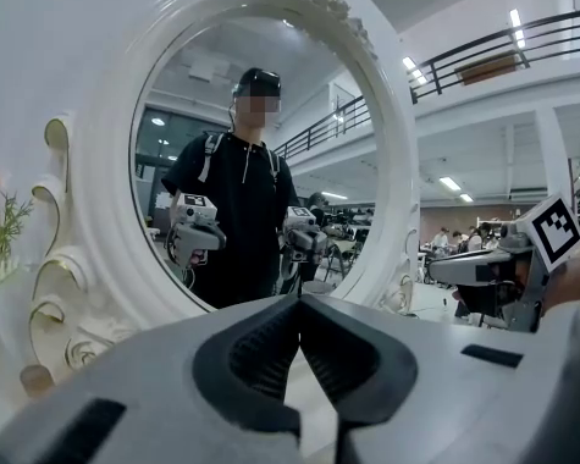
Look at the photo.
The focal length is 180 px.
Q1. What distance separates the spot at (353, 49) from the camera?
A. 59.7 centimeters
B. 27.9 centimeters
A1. B.

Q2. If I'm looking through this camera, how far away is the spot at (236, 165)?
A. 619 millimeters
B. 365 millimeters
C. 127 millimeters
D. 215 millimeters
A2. A.

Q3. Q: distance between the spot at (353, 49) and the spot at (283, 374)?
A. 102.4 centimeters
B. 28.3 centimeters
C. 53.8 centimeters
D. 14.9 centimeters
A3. C.

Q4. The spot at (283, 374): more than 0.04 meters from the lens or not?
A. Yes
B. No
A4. A.

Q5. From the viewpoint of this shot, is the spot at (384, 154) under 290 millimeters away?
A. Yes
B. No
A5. B.

